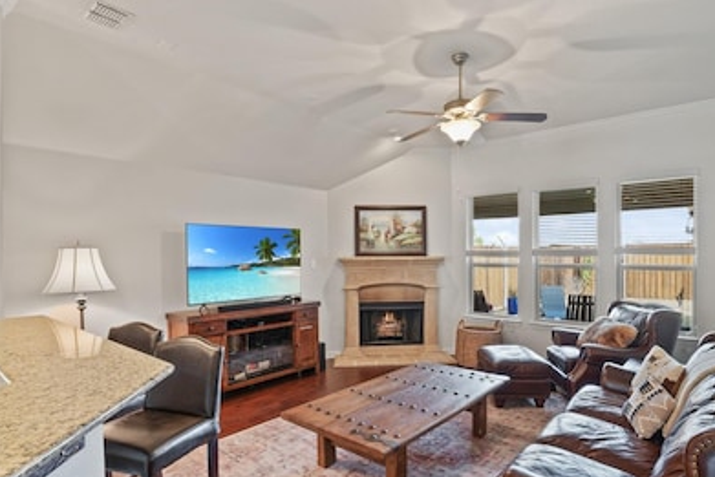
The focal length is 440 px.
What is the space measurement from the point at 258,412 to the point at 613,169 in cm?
449

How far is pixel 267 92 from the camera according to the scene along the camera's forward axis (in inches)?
156

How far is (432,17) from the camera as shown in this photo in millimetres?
2724

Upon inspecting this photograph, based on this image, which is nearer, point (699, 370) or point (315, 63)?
point (699, 370)

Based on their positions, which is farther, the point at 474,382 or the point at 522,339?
the point at 522,339

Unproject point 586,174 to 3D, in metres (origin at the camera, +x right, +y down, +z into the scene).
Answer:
(2.64, -0.72, 5.01)

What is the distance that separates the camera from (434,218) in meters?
6.08

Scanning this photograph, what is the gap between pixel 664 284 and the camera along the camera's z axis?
14.8ft

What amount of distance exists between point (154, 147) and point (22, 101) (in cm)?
105

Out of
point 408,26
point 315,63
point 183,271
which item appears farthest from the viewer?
point 183,271

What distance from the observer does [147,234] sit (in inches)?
171

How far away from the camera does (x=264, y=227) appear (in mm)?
5148

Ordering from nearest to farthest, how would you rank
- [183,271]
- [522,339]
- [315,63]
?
[315,63]
[183,271]
[522,339]

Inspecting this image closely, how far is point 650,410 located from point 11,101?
4.51 m

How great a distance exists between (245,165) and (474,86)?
8.39 feet

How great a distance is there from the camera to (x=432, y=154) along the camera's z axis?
6070 millimetres

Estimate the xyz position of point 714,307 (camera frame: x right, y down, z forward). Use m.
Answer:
(3.51, 0.69, 4.18)

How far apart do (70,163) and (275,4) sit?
2425 millimetres

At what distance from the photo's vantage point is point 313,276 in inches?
231

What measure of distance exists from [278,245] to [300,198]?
2.81 feet

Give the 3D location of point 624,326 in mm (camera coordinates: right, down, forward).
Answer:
(2321, 771, 3704)

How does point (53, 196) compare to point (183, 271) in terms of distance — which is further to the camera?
point (183, 271)

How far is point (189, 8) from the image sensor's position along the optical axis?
267 cm
